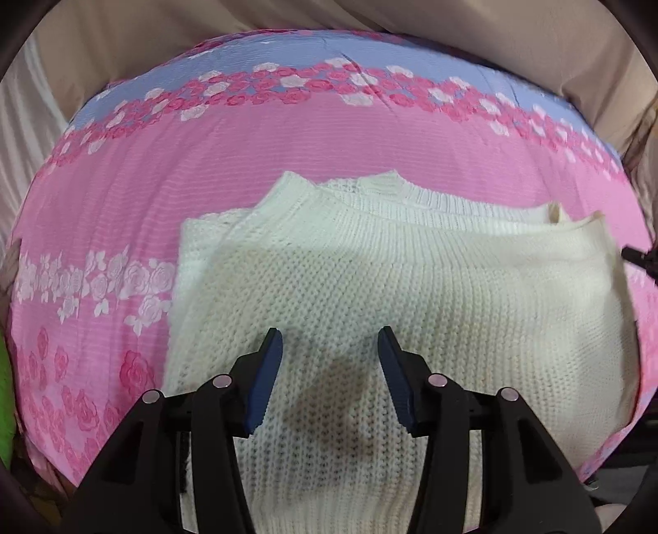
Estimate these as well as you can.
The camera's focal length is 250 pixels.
The cream sweater at [370, 279] has a depth from the camera of 14.0cm.
The image puts the spot at pixel [121, 307] at a depth of 14.9cm.
In the real scene, the spot at pixel [479, 279] and the cream sweater at [370, 279] are separated by 7.2cm, point to point.
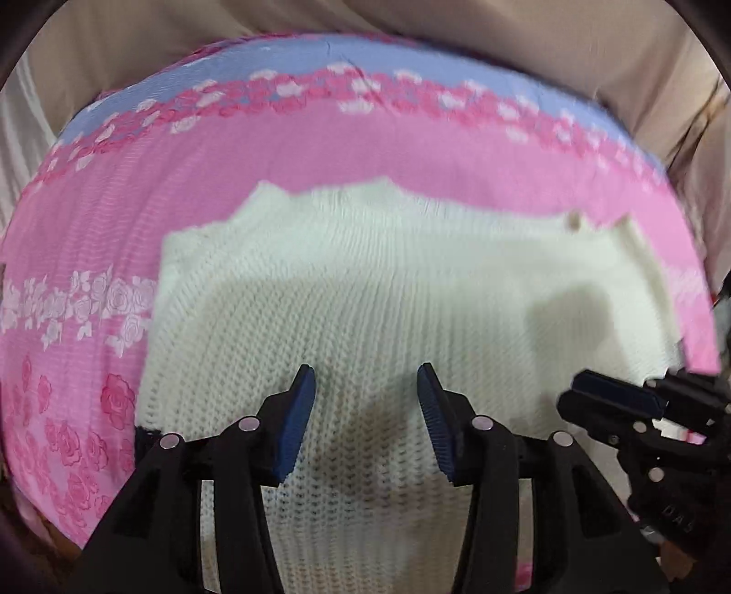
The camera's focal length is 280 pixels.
The cream chunky-knit sweater at [389, 293] has a depth from the camera of 14.8cm.
The image puts the spot at pixel [438, 508] at a depth of 9.0cm.
In the real scene, the spot at pixel [438, 508] and the cream chunky-knit sweater at [389, 293] are separated by 10.8cm, point to point.
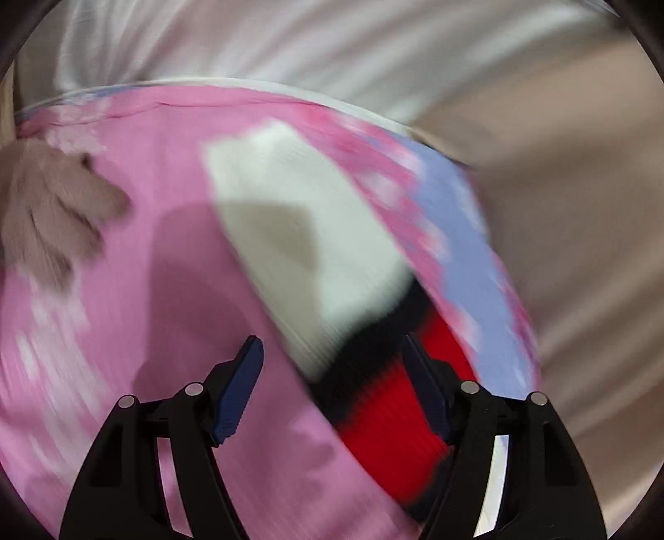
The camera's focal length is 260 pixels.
The pink spread at [125, 291] has a depth from the camera of 9.5cm.
The image puts the sweater at [298, 216] at a depth of 16.2cm.
In the real scene, the spot at pixel [378, 185] and the pink spread at [125, 291] are separated by 20.8cm, point to point.
